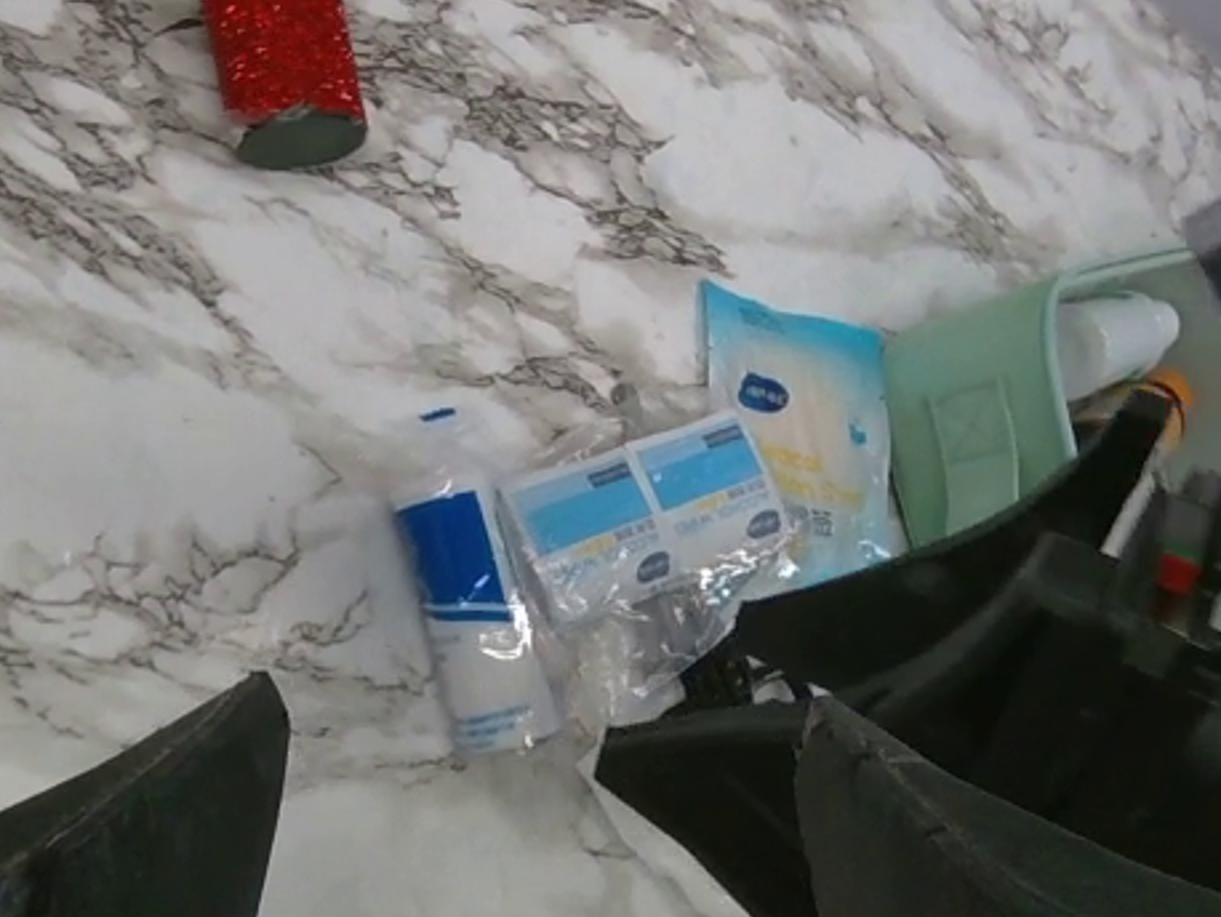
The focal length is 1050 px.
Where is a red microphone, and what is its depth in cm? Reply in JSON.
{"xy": [275, 33], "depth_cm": 28.6}
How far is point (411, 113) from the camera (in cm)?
34.4
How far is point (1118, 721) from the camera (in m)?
0.173
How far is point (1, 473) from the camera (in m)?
0.263
